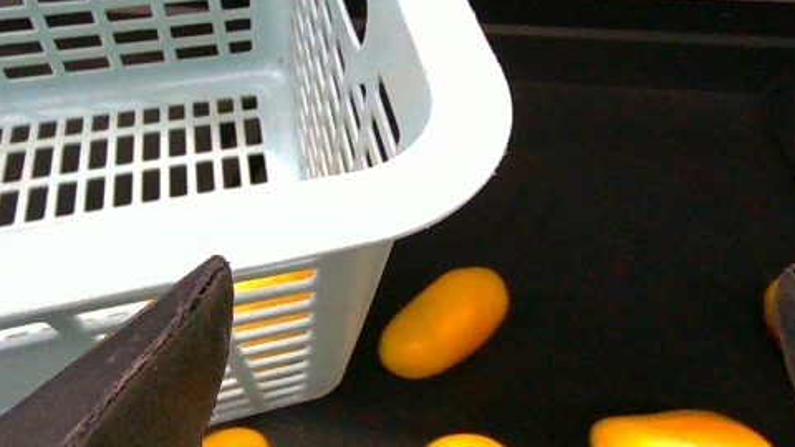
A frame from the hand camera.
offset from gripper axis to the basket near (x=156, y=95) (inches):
left: 7.1, then down: 4.0
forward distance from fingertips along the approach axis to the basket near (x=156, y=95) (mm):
271
